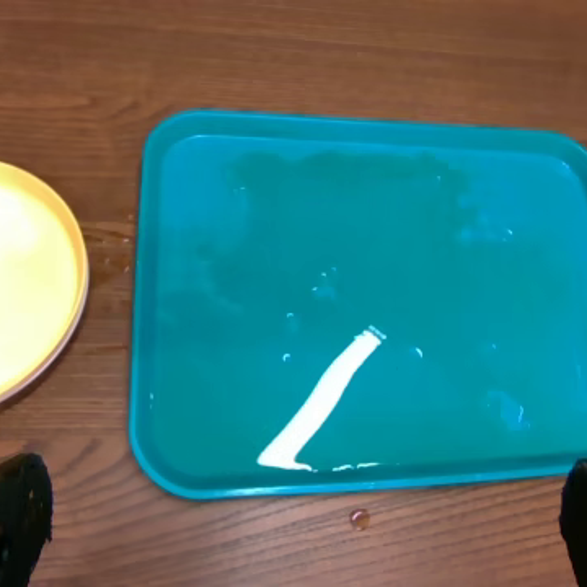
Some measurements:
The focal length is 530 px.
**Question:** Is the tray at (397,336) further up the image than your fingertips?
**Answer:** yes

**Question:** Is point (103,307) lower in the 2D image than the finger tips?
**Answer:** no

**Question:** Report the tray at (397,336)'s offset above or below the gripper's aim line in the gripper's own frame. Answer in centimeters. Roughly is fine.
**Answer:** 13 cm down

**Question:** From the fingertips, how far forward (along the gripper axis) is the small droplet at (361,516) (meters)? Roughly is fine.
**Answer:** approximately 0.18 m

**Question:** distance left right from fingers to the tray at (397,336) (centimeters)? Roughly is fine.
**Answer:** 7 cm to the right

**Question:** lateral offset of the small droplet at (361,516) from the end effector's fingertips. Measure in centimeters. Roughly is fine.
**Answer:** 4 cm to the right

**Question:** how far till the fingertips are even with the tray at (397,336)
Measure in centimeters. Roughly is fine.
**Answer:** approximately 27 cm

